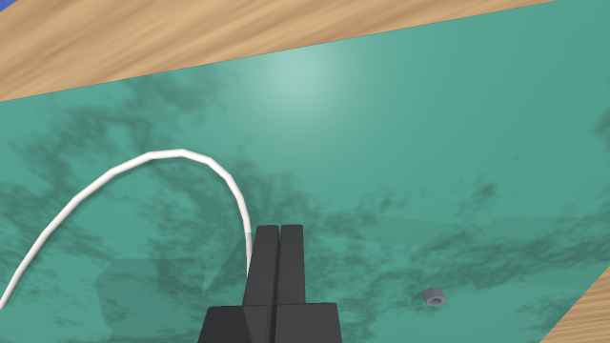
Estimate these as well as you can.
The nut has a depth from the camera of 173 mm.
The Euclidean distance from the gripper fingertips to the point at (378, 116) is 77 mm.
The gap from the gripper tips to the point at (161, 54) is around 96 mm.
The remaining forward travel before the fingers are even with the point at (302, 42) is 10 mm.
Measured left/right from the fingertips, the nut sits 105 mm to the right.
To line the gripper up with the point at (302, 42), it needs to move 12 mm to the right.
